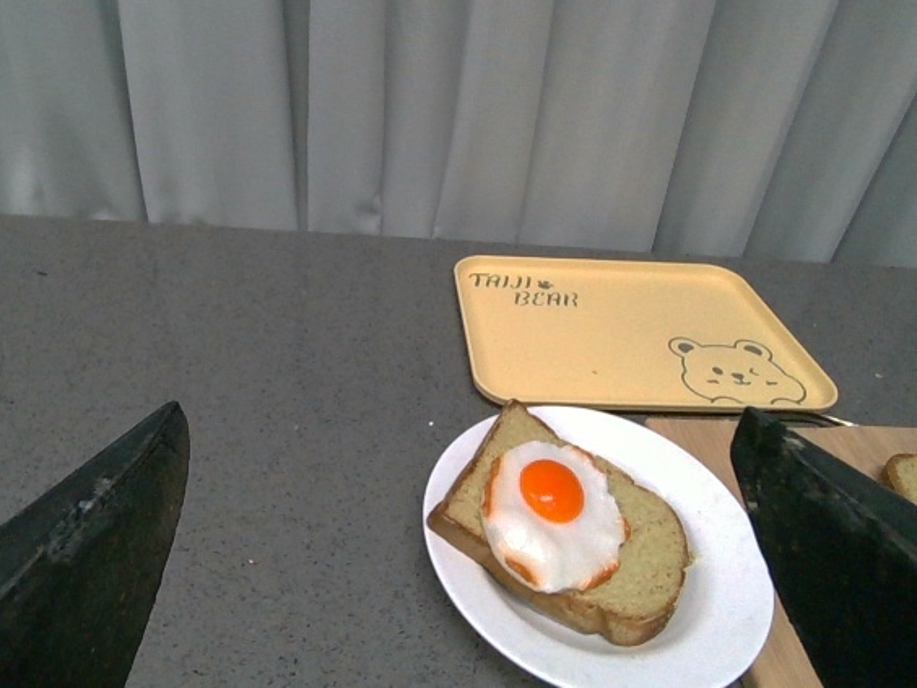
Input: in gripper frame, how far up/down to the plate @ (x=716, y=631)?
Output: Shift 254 millimetres down.
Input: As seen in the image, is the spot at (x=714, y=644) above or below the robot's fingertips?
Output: The spot at (x=714, y=644) appears below the robot's fingertips in the image.
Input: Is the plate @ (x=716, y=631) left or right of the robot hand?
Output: The answer is right.
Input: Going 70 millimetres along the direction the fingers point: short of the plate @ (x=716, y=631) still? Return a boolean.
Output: true
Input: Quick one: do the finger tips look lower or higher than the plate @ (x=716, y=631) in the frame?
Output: In the frame, the finger tips appear higher than the plate @ (x=716, y=631).
